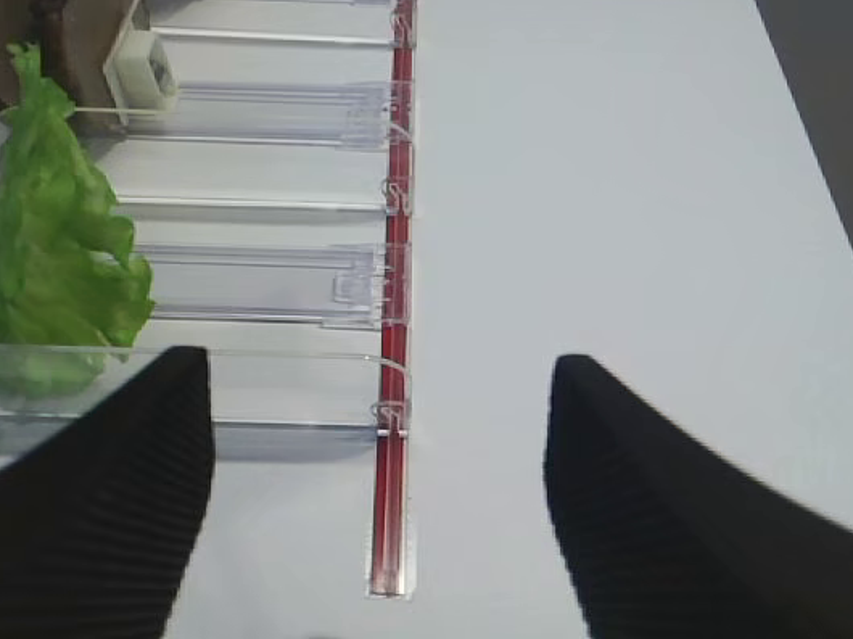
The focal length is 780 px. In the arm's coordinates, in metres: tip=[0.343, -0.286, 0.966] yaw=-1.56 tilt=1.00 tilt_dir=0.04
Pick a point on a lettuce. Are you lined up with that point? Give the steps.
Lettuce: at (52, 253)
Spot straight below the gripper: (406, 605)
Gap right in the picture ≈ -0.120 m
Gap up in the picture ≈ 0.100 m
Picture right, in the arm's axes = (cos(yaw), sin(yaw)) = (cos(-1.56), sin(-1.56)) = (0.011, -1.000)
Picture up, in the arm's axes = (-sin(yaw), cos(yaw)) = (1.000, 0.011)
Move = gap right × picture right + gap up × picture up = -0.120 × (0.011, -1.000) + 0.100 × (1.000, 0.011) = (0.099, 0.121) m
Goal = tip + move = (0.343, -0.286) + (0.099, 0.121) = (0.442, -0.165) m
Length of the move = √(0.099² + 0.121²) = 0.156 m
Lined up (within 0.02 m)? 0.156 ≥ 0.02, so no
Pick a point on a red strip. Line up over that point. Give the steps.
Red strip: at (398, 237)
Spot straight below the gripper: (406, 605)
Gap right in the picture ≈ -0.001 m
Gap up in the picture ≈ 0.149 m
Picture right, in the arm's axes = (cos(yaw), sin(yaw)) = (cos(-1.56), sin(-1.56)) = (0.011, -1.000)
Picture up, in the arm's axes = (-sin(yaw), cos(yaw)) = (1.000, 0.011)
Move = gap right × picture right + gap up × picture up = -0.001 × (0.011, -1.000) + 0.149 × (1.000, 0.011) = (0.149, 0.003) m
Goal = tip + move = (0.343, -0.286) + (0.149, 0.003) = (0.492, -0.283) m
Length of the move = √(0.149² + 0.003²) = 0.149 m
Lined up before moving (within 0.02 m)? 0.149 ≥ 0.02, so no
